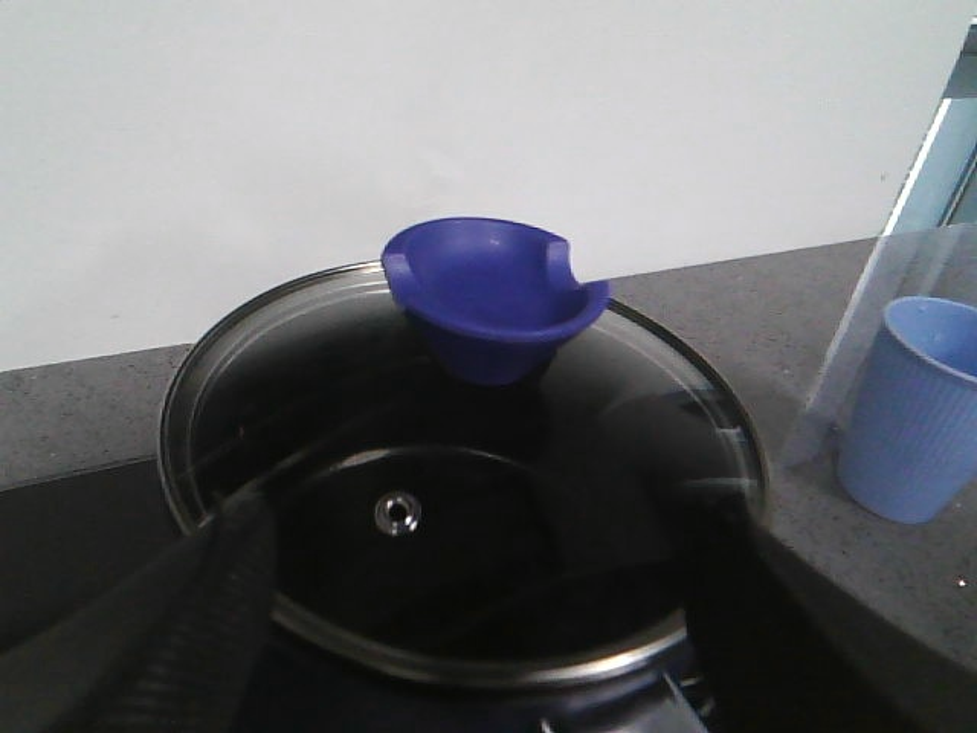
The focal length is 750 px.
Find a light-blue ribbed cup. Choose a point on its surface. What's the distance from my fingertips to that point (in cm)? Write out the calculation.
Where the fingertips would meet: pixel (486, 550), depth ≈ 11.6 cm
Light-blue ribbed cup: pixel (907, 457), depth ≈ 38.7 cm
Forward = object depth − fingertip depth = 38.7 − 11.6 = 27.1 cm
Right of the fingertips ≈ 21.3 cm
Down from the fingertips ≈ 2.9 cm
Total distance = √(forward² + right² + down²) = √(27.1² + 21.3² + 2.9²) = 34.6 cm
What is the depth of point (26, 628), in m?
0.300
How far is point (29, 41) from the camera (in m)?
0.337
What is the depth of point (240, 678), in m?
0.096
